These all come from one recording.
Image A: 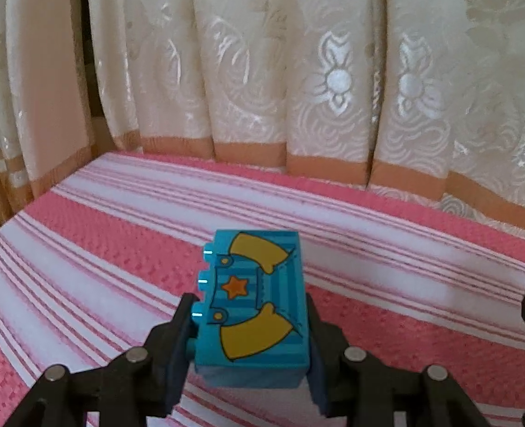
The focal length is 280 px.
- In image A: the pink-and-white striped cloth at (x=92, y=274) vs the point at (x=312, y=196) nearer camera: pink-and-white striped cloth at (x=92, y=274)
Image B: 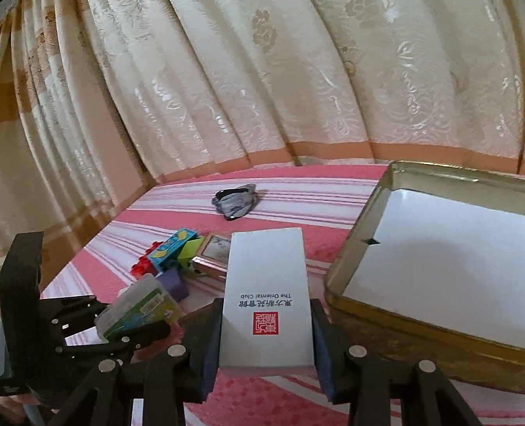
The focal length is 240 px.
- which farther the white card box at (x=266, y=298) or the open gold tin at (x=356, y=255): open gold tin
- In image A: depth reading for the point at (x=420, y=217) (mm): 268
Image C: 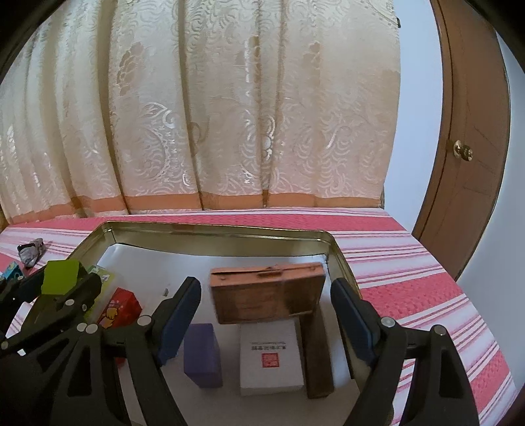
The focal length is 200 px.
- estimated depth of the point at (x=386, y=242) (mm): 292
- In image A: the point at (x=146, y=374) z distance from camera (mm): 67
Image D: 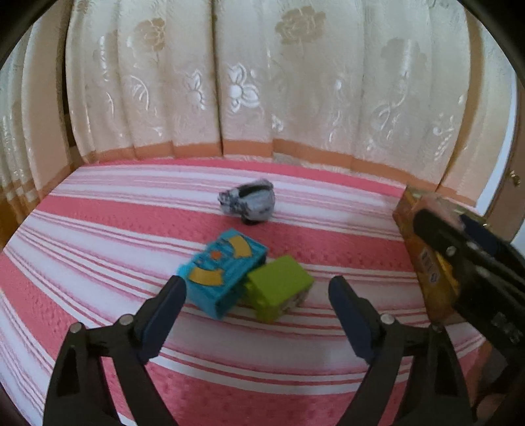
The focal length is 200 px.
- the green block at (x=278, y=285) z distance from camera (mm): 131
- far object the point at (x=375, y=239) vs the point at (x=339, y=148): point at (x=339, y=148)
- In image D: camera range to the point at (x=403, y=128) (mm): 275
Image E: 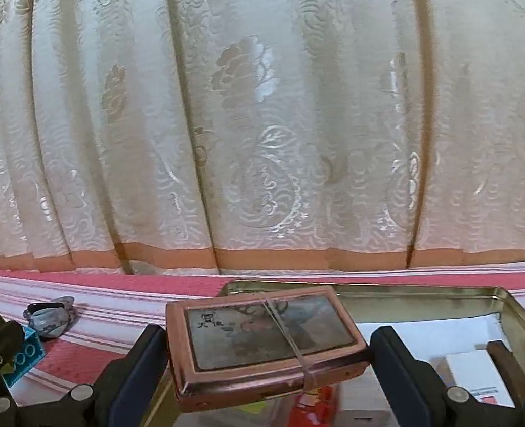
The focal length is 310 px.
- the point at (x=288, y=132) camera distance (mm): 361
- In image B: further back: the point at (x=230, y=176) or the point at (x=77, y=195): point at (x=77, y=195)
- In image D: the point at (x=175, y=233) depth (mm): 204
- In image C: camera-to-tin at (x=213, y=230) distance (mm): 219
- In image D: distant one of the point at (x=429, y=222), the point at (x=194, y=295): point at (x=194, y=295)
